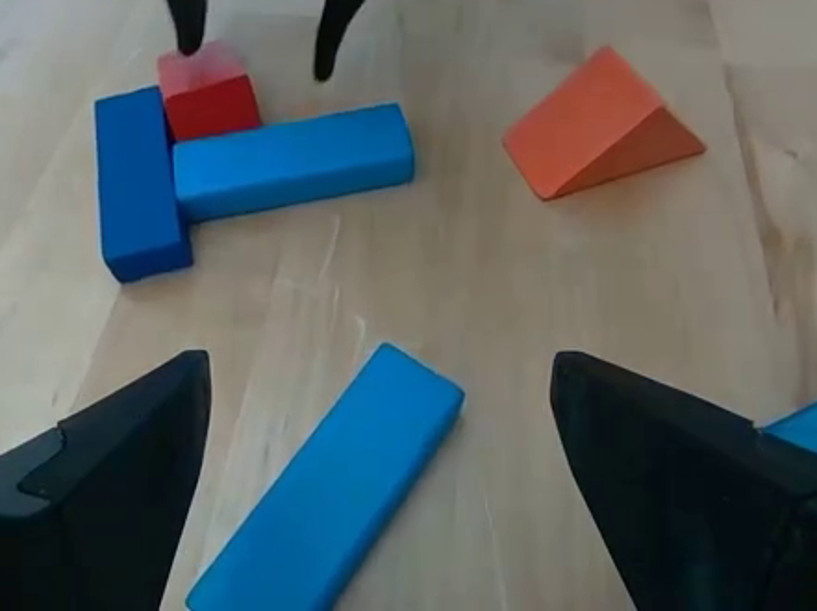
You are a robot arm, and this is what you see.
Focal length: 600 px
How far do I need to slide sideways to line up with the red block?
Left by 4.7 centimeters
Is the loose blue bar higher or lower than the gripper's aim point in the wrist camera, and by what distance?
Down by 3.4 centimeters
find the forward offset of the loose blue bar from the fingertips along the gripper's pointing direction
About 1.7 centimeters
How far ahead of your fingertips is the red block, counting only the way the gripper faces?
About 11.0 centimeters
